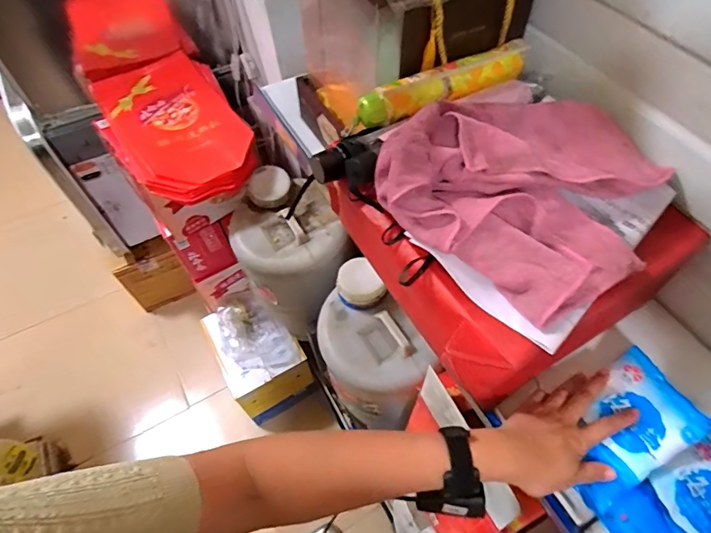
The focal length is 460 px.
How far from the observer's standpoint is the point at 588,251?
0.480m

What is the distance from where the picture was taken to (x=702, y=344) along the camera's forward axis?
0.593 metres

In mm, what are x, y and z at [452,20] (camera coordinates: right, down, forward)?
(119, -300, 553)

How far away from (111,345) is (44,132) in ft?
2.911

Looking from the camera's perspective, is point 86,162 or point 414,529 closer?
point 414,529

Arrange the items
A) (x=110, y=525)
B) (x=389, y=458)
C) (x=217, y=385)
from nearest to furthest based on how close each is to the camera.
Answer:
(x=110, y=525), (x=389, y=458), (x=217, y=385)

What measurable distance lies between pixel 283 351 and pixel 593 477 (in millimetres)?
1045

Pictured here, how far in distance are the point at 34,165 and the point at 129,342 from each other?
36.49 inches

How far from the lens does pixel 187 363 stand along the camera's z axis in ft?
6.151

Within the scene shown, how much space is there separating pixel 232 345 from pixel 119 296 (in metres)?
0.679

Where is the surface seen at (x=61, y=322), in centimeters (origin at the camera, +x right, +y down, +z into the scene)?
(-108.4, 20.8, 178.8)

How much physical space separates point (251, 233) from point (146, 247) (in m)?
0.732

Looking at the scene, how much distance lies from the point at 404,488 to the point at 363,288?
48.3 centimetres

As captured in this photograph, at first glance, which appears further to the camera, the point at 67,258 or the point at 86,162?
the point at 67,258

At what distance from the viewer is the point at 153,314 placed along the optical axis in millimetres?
1791

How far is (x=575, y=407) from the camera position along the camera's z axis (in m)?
0.496

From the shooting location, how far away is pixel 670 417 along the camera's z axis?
1.583 feet

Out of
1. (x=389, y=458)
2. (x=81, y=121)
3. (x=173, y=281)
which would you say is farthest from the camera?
(x=173, y=281)

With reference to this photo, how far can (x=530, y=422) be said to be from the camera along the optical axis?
1.537ft

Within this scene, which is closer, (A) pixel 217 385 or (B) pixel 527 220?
(B) pixel 527 220

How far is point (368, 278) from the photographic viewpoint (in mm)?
880

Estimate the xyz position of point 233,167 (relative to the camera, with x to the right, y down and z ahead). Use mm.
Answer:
(-255, -209, 989)

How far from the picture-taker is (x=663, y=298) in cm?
61.4
